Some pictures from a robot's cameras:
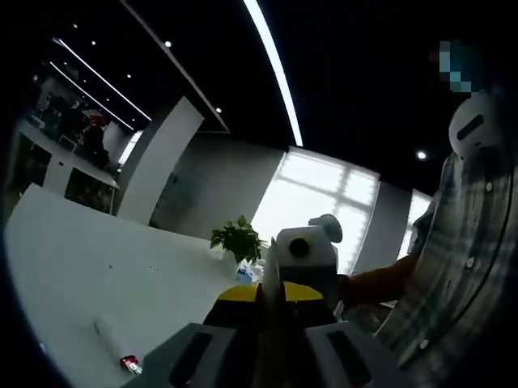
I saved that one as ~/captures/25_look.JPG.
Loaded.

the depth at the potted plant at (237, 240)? 1.13 m from the camera.
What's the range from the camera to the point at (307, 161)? I'd say 2.88 m.
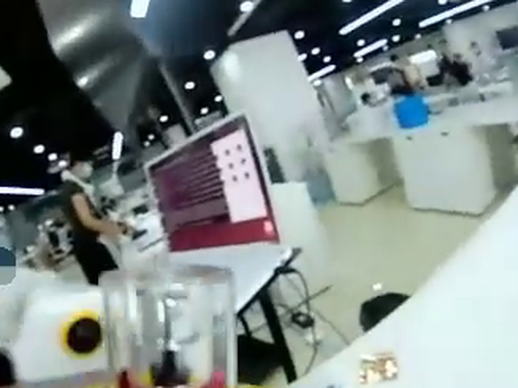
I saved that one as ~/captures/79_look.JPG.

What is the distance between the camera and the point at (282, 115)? Roughly 4.53 m from the viewpoint.
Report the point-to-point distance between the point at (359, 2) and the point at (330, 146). ~2.67 m
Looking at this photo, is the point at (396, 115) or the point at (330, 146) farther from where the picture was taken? The point at (330, 146) is farther.
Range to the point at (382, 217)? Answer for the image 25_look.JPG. Close to 2.31 m.
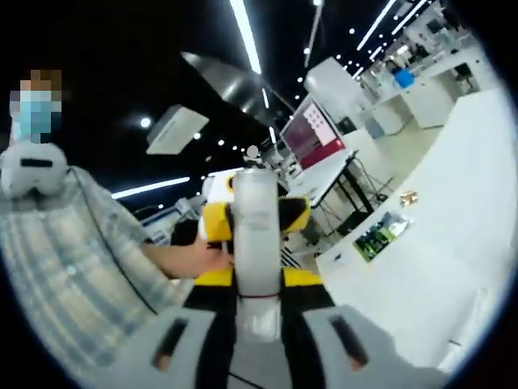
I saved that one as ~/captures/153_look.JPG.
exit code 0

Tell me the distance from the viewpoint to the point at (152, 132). Maybe 2.13 m.
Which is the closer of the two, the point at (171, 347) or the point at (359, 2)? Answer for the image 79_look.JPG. Closer: the point at (171, 347)
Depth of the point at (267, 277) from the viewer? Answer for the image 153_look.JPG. Depth: 0.10 m.
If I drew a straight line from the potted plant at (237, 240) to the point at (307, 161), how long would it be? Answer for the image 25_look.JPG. Best guess: 2.21 m.
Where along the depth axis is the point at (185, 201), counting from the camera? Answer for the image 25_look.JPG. The point at (185, 201) sits about 3.12 m away.
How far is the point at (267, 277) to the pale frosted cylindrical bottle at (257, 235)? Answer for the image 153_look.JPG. About 0.03 m.
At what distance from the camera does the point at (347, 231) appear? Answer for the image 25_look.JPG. Approximately 2.39 m.
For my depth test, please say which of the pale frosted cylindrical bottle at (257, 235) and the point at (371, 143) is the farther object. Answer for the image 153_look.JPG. The point at (371, 143) is further away.
